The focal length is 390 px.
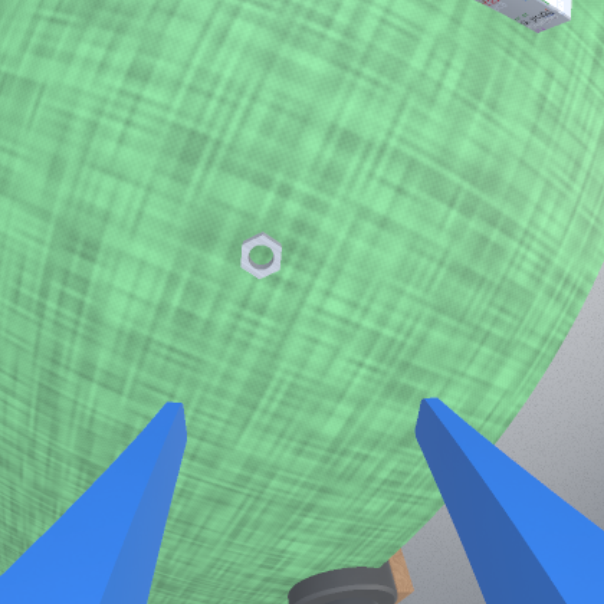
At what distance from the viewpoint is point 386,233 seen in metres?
0.164

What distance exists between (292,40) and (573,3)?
0.537 ft

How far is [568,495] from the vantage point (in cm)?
138.0

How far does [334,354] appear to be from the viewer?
182mm

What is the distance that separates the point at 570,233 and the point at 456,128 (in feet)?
0.293

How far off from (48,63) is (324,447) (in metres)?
0.238

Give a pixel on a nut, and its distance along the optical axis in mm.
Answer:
(256, 266), 159 mm

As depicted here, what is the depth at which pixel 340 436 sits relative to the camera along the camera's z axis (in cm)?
20.0

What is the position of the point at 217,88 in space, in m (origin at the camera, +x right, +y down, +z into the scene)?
(-0.033, -0.086, 0.137)

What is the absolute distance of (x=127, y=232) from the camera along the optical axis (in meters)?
0.154

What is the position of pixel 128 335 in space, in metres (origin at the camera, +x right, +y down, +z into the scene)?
(-0.082, 0.017, 0.170)

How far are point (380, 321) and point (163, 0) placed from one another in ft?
0.573

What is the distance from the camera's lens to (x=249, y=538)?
228 millimetres

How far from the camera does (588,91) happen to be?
0.481 ft

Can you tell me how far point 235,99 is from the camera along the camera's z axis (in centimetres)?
13.9
